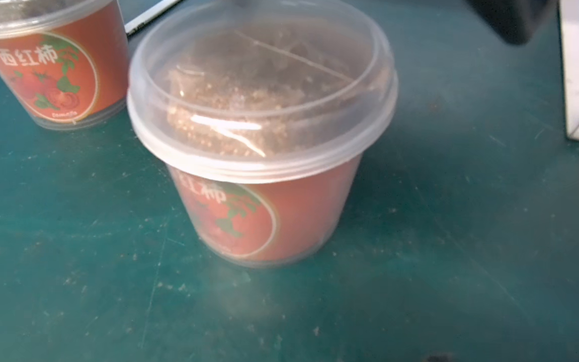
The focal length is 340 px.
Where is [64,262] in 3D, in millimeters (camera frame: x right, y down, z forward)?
(-91, 30, 125)

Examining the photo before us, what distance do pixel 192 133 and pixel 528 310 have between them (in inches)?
4.81

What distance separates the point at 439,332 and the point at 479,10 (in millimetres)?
88

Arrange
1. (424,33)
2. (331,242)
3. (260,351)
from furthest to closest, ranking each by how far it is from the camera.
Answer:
(424,33)
(331,242)
(260,351)

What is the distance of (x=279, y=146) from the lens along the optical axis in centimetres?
8.9

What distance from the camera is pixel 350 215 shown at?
148 mm

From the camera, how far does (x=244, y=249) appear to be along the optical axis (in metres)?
0.119

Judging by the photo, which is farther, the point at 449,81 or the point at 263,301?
the point at 449,81

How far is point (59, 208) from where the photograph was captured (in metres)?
0.143

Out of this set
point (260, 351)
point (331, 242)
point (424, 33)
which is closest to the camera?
point (260, 351)

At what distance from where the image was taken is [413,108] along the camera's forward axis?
0.660ft

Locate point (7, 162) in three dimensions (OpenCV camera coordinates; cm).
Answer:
(-14.9, -1.0, 16.2)

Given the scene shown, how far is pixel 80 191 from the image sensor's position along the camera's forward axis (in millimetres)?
151

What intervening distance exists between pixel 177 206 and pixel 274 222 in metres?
0.060

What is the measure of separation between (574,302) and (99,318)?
16.3 centimetres

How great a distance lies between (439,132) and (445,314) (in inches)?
3.77

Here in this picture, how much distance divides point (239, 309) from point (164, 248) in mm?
40

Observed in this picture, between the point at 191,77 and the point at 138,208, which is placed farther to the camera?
the point at 138,208

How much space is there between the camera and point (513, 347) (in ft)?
0.376

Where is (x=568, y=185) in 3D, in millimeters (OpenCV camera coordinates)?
(118, 3, 165)

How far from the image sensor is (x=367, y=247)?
13.7 centimetres

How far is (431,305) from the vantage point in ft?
0.402

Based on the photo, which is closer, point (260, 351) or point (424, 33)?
point (260, 351)
